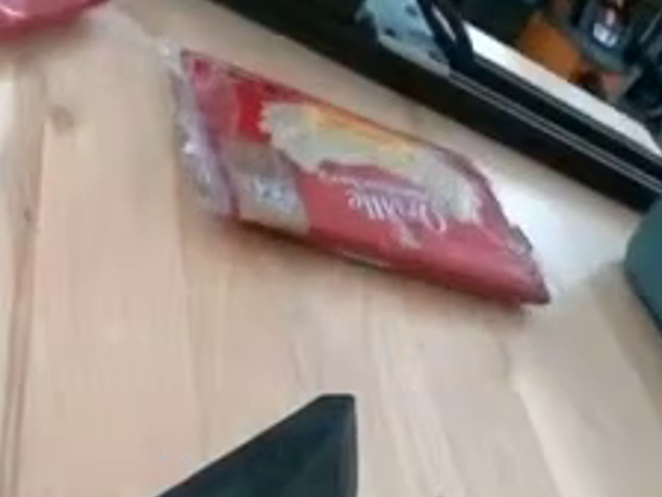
Query: Let me know the depth of the spot at (x=57, y=391). (in inches)
Result: 9.7 in
Query: please estimate depth for the spot at (x=164, y=176)
(in inches)
Result: 13.5 in
Query: The spot at (x=545, y=400) or the spot at (x=258, y=338): which one is farther away from the camera?
Result: The spot at (x=545, y=400)
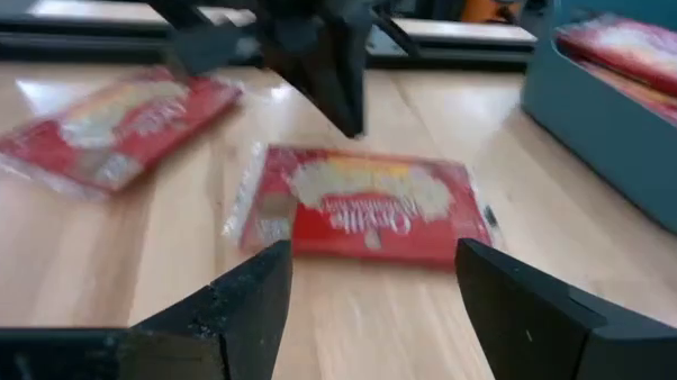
Query: Let me know the depth of the spot at (x=10, y=151). (in inches)
Result: 9.7 in
Query: please estimate depth for the spot at (x=578, y=110)
(in inches)
Result: 13.1 in
Query: The spot at (x=208, y=343) or the spot at (x=352, y=220): which one is farther away from the camera?
Result: The spot at (x=352, y=220)
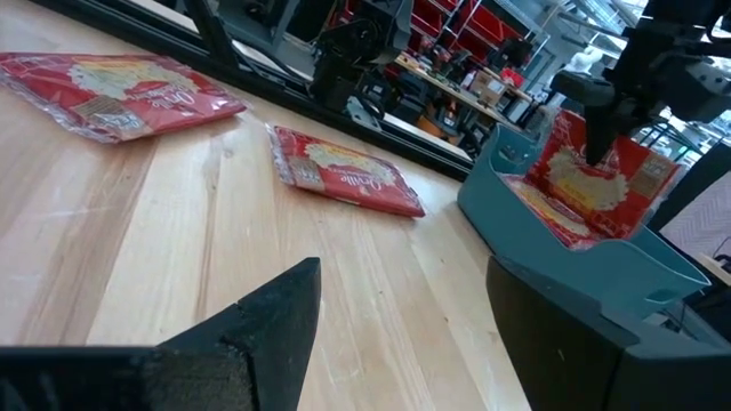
Query: Let me know the depth of the spot at (x=71, y=201). (in inches)
Result: 7.9 in
Query: please estimate depth for the spot at (x=295, y=395)
(in inches)
Result: 3.3 in
Query: The spot at (x=250, y=187) or the spot at (x=438, y=364): which one is farther away from the camera?
Result: The spot at (x=250, y=187)
